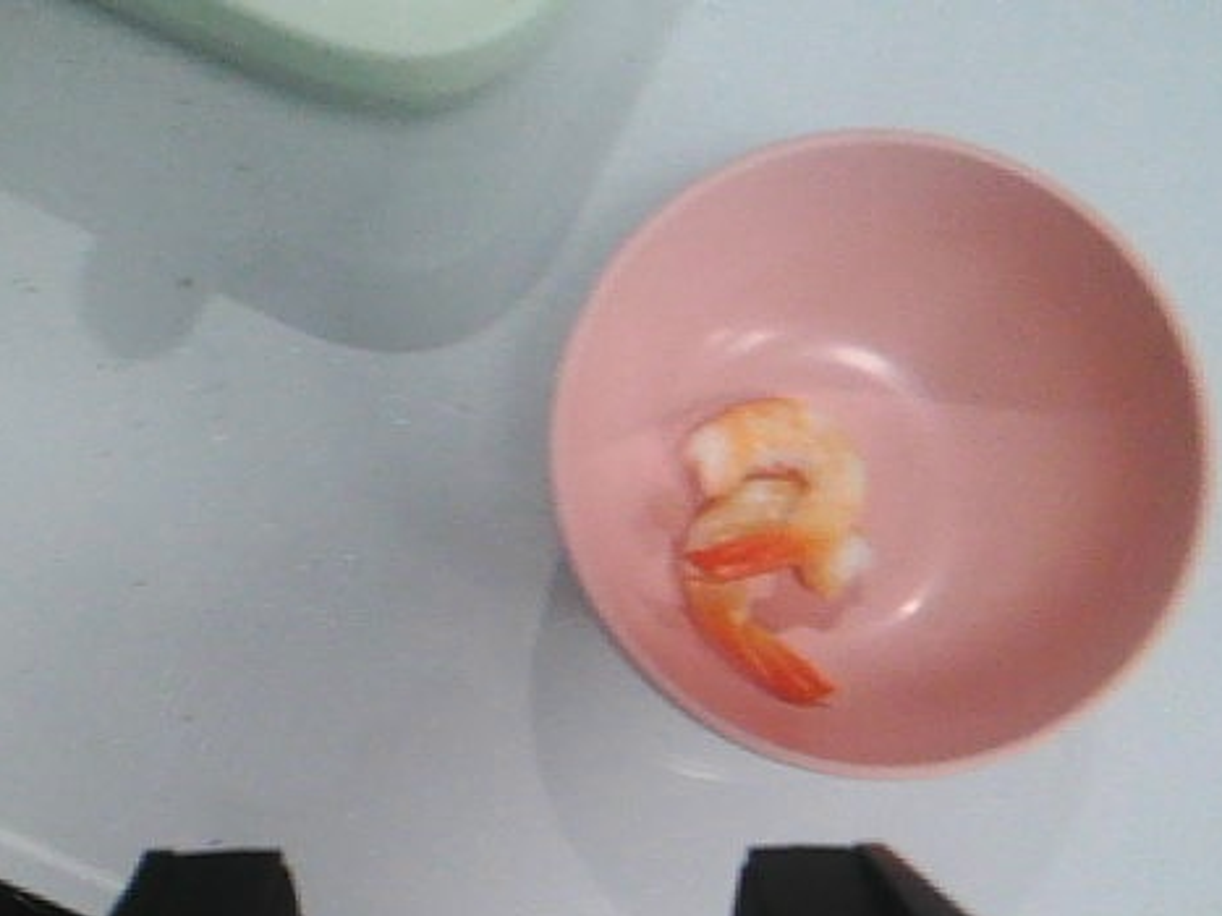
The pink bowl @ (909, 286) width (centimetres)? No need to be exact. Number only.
13
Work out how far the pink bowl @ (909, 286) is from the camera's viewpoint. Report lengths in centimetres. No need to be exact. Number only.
30
